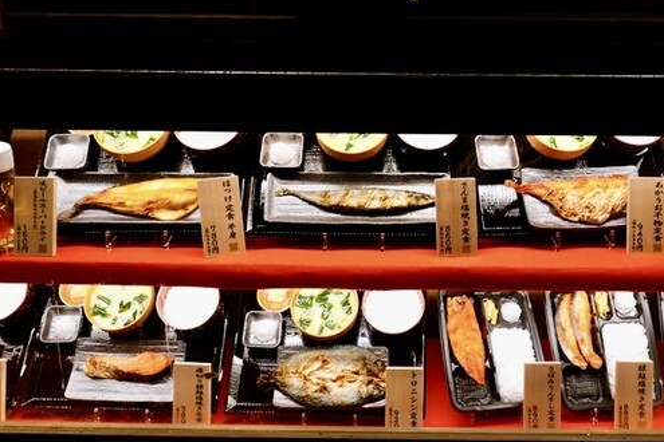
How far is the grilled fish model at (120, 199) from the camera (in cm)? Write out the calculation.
Edges: (69, 207), (198, 207)
Physical size ≈ 20.8 cm
Apparent size = 198 - 69 = 129 px
Focal length ≈ 760 px
Distance = focal length * physical size / apparent size = 760 * 20.8 / 129 = 122.5 cm
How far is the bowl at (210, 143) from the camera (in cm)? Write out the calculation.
Edges: (173, 135), (239, 136)
Physical size ≈ 11.2 cm
Apparent size = sqrt((239 - 173)^2 + (136 - 135)^2) = 66 px
Distance = focal length * physical size / apparent size = 760 * 11.2 / 66 = 129.0 cm
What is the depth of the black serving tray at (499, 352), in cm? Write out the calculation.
Edges: (490, 292), (491, 411)
Physical size ≈ 21.7 cm
Apparent size = sqrt((491 - 490)^2 + (411 - 292)^2) = 119 px
Distance = focal length * physical size / apparent size = 760 * 21.7 / 119 = 138.6 cm
